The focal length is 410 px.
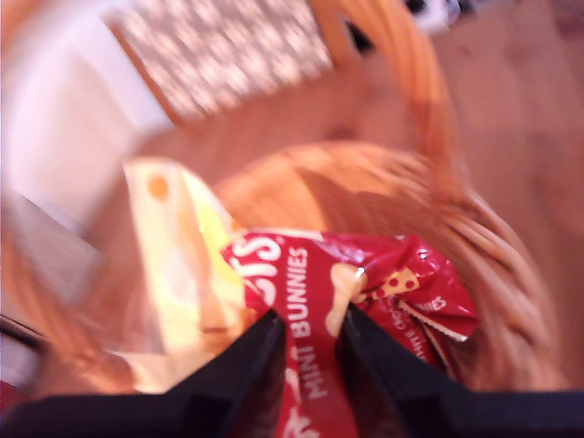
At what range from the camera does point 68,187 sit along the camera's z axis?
1.878ft

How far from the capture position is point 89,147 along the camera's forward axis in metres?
0.61

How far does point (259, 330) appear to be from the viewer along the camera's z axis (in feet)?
0.34

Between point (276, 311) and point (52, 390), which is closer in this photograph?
point (276, 311)

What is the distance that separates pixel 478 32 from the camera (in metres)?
0.44

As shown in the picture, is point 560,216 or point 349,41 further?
point 349,41

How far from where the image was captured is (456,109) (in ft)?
1.25

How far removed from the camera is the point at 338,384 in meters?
0.11

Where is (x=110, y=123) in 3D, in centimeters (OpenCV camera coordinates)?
(-29.1, -15.6, 64.4)

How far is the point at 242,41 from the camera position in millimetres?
556

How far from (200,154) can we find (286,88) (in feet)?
0.48

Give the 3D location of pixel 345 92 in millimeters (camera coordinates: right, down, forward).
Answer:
(55, -155, 487)

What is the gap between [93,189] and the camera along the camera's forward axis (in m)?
0.61

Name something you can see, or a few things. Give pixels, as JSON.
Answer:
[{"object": "pale yellow bag", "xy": [178, 265]}, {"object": "woven basket", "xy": [493, 237]}]

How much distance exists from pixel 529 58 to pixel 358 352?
388 millimetres

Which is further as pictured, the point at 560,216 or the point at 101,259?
the point at 101,259

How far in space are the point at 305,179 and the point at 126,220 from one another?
1.231 feet

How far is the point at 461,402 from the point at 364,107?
1.403 feet
